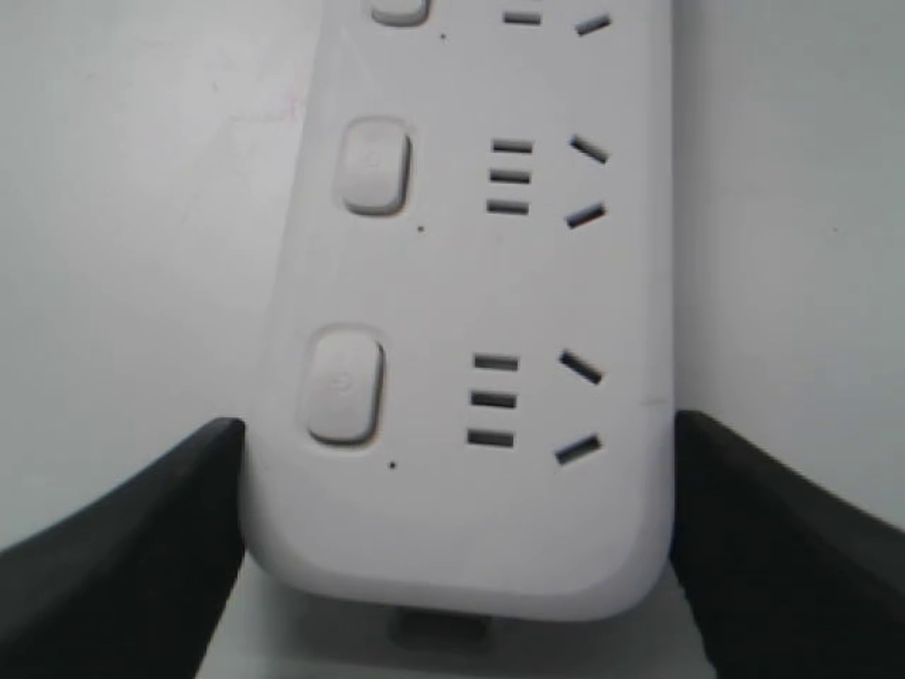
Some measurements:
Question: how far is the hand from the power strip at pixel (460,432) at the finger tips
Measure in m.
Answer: 0.022

